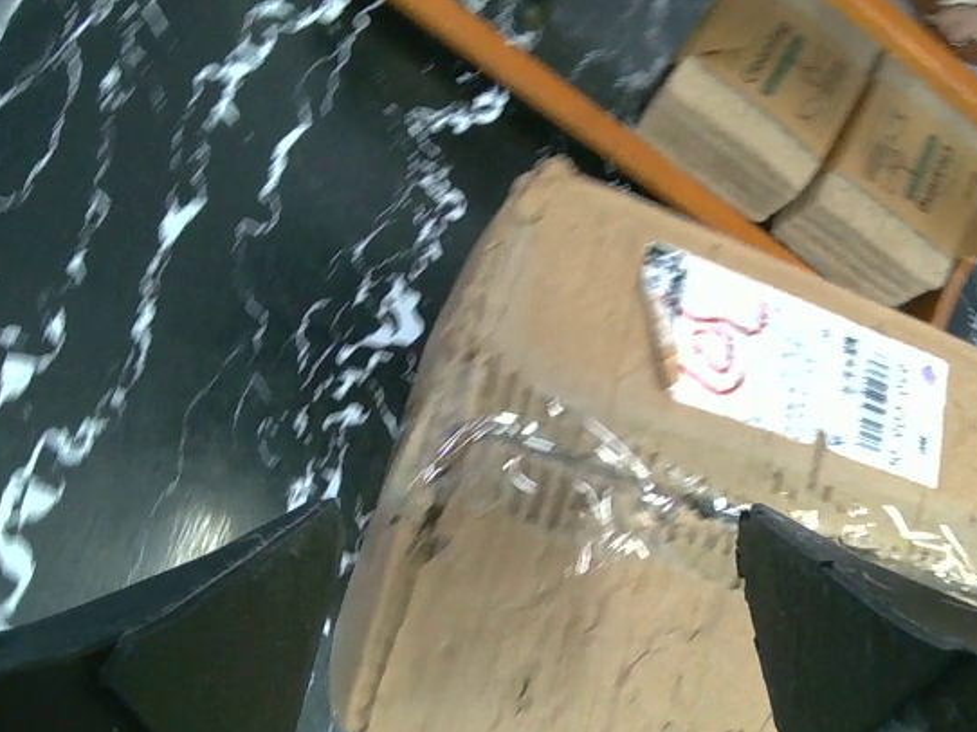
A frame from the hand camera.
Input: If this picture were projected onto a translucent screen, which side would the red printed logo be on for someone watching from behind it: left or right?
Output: left
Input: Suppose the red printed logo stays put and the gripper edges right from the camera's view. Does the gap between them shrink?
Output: yes
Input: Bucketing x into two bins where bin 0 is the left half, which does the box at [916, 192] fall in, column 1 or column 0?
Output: column 1
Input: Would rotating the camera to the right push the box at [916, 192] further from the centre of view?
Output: no
